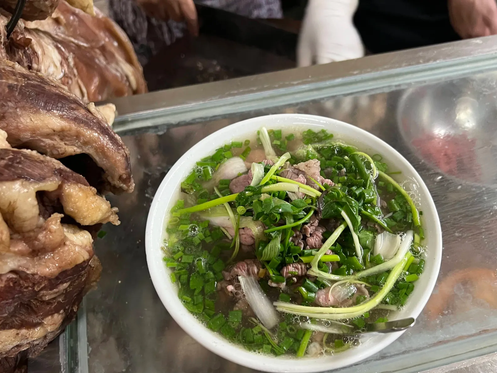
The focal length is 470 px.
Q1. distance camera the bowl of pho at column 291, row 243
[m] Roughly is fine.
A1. Estimated at 0.32 m.

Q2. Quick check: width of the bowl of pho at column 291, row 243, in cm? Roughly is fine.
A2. About 21 cm, judging by the image.

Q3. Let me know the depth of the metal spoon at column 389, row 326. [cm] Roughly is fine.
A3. Estimated at 29 cm.

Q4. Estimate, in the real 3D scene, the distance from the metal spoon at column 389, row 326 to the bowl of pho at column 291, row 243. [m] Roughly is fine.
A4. About 0.08 m, straight-line.

